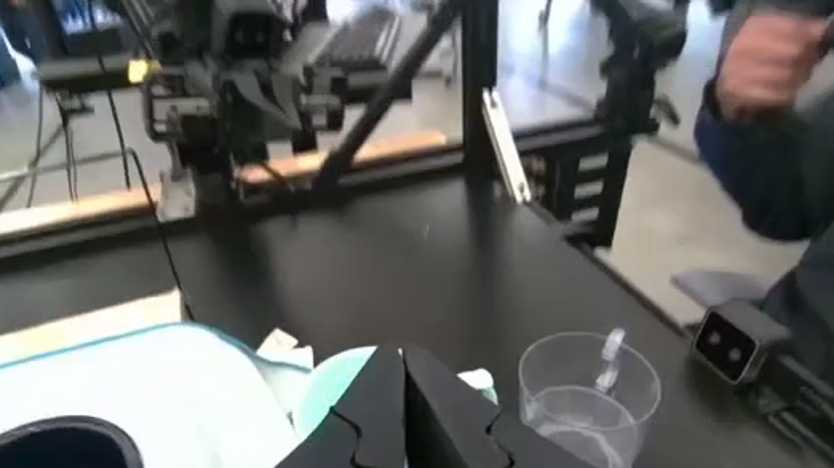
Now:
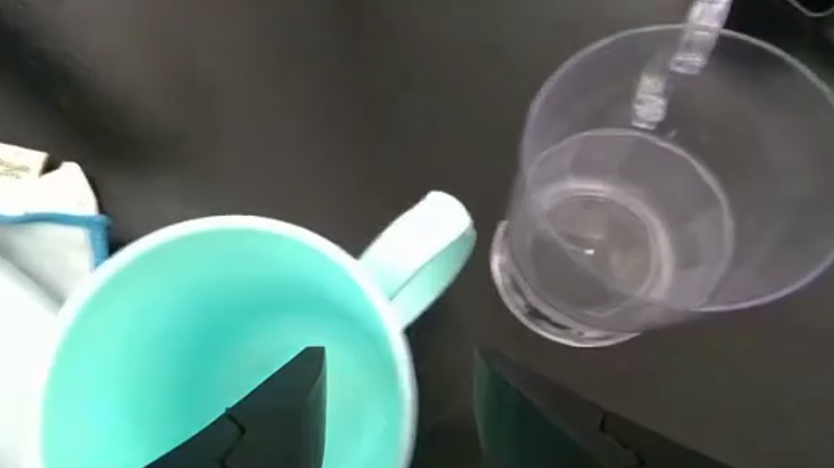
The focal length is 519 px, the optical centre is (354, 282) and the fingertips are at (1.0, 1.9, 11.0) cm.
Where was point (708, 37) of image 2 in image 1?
[615, 346]
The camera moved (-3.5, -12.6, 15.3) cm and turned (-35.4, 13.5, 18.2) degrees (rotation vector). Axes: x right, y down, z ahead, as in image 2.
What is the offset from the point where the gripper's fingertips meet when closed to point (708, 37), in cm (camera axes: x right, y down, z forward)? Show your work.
Same point in image 1: (615, 346)
Lens distortion: small
Corrected for the turn = (615, 346) rotated by (35.4, -13.5, -18.2) degrees = (457, -62)
Shift in x = 457 - 708 = -251 px
Pixels from centre = 457 - 354 = 103 px
Depth = (focal length * move right - pixels from centre * move ahead) / shift = (519 * (-3.5) - 103 * 15.3) / (-251) = (-1816.5 - 1575.9) / (-251) = -3392.4 / (-251) = 13.5 cm
Right of the camera: about 9.4 cm
Down from the camera: about -6.5 cm
From the fingertips = (right, down, depth) - fingertips = (9.4, -6.5, 13.5) - (1.0, 1.9, 11.0) = (8.4, -8.4, 2.5) cm
Between the fingers? no
